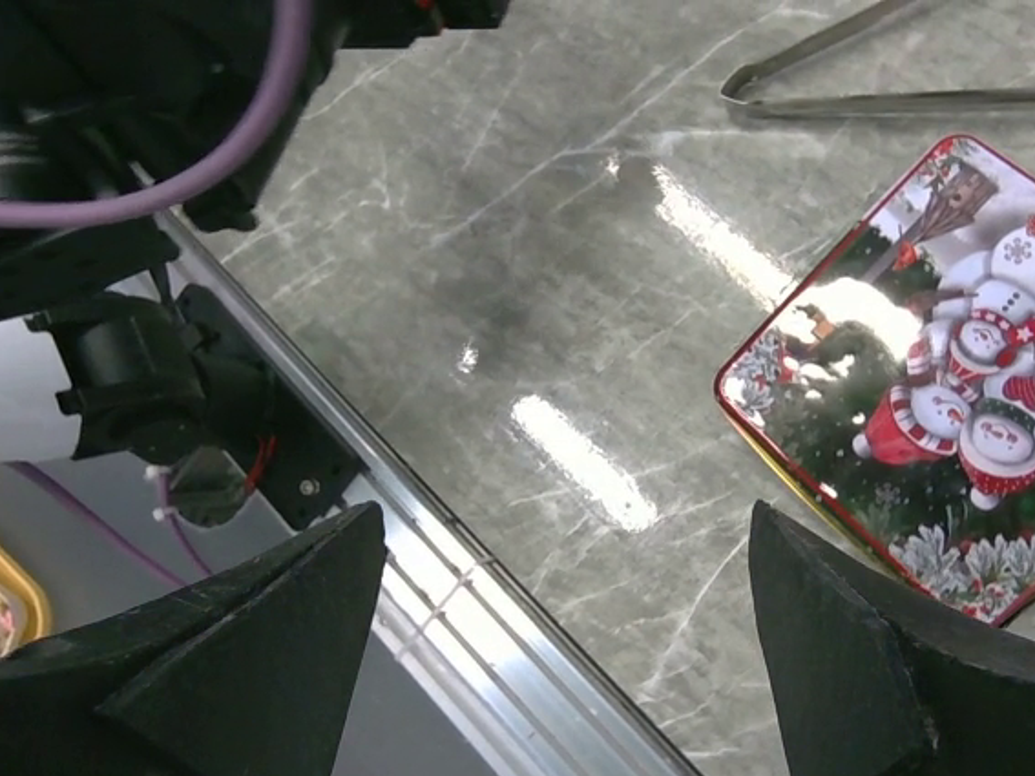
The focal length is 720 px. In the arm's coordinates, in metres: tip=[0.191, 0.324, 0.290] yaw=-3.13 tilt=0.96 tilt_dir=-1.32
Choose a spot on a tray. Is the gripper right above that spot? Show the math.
Tray: pixel (948, 388)
Where the gripper would land: (738, 487)
Gap right in the picture ≈ 0.102 m
Gap up in the picture ≈ 0.047 m
Picture right, in the arm's axes = (cos(yaw), sin(yaw)) = (cos(-3.13), sin(-3.13)) = (-1.000, -0.012)
Picture up, in the arm's axes = (-sin(yaw), cos(yaw)) = (0.012, -1.000)
Move = gap right × picture right + gap up × picture up = 0.102 × (-1.000, -0.012) + 0.047 × (0.012, -1.000) = (-0.101, -0.048) m
Target = tip + move = (0.191, 0.324) + (-0.101, -0.048) = (0.090, 0.276) m
Distance to move = √((-0.101)² + (-0.048)²) = 0.112 m
Lined up (within 0.02 m)? 0.112 ≥ 0.02, so no
